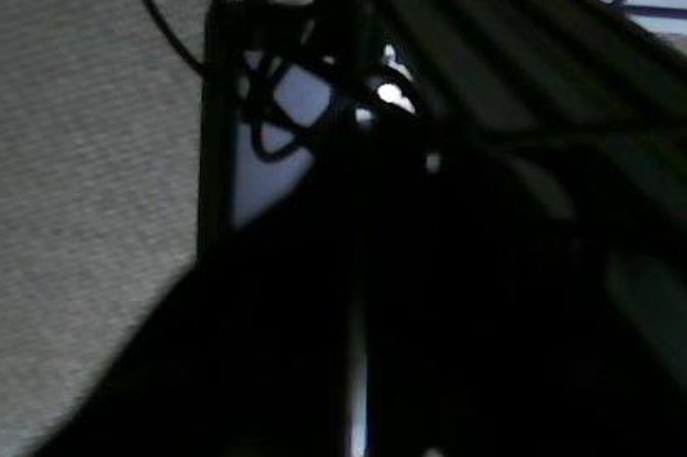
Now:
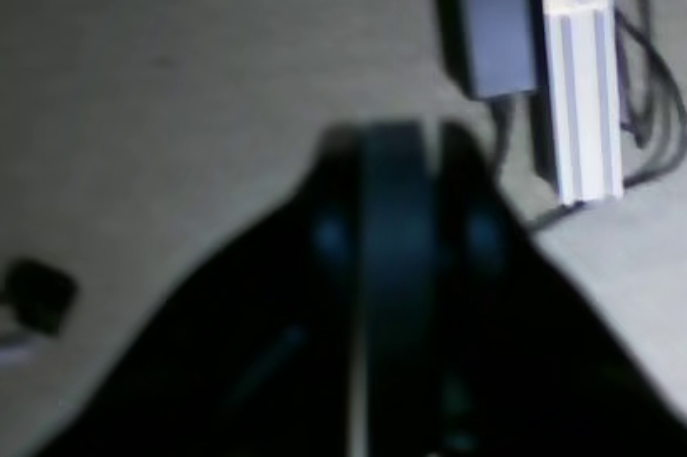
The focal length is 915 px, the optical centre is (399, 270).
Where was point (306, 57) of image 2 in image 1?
[3, 214]
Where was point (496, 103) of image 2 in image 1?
hidden
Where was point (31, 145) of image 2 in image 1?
out of view
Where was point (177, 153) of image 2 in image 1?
out of view
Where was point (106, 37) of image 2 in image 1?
out of view
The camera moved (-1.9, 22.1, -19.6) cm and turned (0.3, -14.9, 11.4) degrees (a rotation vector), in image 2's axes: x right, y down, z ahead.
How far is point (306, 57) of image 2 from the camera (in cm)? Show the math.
Same point in image 1: (3, 214)
Lens distortion: small
Without the rotation = (3, 214) rotated by (-0.3, 14.9, -11.4) degrees = (258, 274)
Disparity in y = 274 - 57 = 217 px
Pixels from centre = 274 - 270 = 4 px
Depth = (focal length × move down - pixels from centre × move ahead) / disparity = (915 × 22.1 - 4 × (-19.6)) / 217 = (20221.5 - (-78.4)) / 217 = 20299.9 / 217 = 93.5 cm
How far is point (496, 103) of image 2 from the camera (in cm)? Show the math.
Same point in image 1: hidden, so can't triangulate
Depth by eye ≈ 97.3 cm
